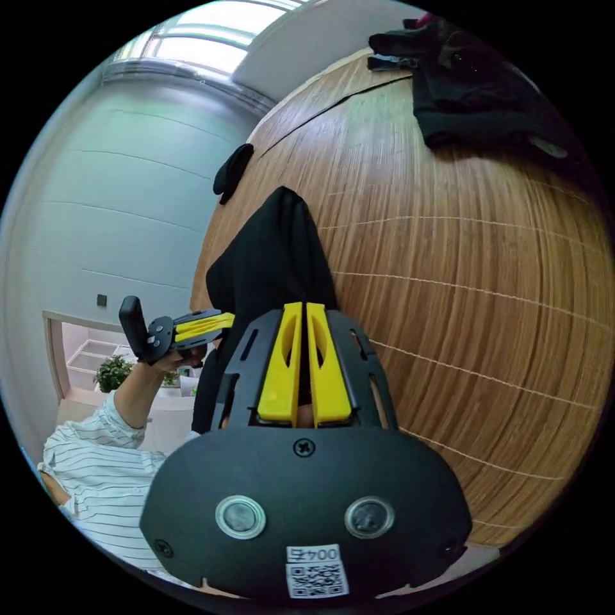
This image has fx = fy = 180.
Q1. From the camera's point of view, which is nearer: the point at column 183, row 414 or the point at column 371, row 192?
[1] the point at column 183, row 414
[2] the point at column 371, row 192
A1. [2]

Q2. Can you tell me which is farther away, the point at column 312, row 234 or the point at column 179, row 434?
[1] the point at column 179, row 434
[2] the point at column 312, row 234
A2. [1]

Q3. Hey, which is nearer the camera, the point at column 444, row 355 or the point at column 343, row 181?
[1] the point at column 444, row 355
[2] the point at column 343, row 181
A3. [1]

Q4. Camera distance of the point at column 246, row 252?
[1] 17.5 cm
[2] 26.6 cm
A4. [2]

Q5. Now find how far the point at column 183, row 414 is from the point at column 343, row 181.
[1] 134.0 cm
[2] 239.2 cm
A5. [2]

